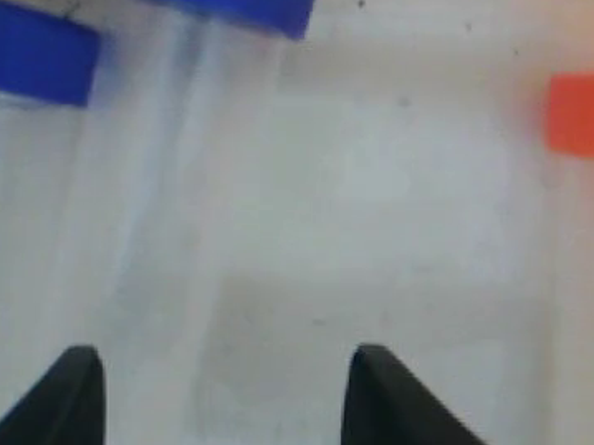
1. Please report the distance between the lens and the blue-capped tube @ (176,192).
5.9 inches
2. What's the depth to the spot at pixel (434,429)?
3.7 inches
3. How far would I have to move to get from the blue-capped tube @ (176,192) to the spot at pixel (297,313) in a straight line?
1.2 inches
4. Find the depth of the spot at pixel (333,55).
5.8 inches
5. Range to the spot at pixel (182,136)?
5.8 inches
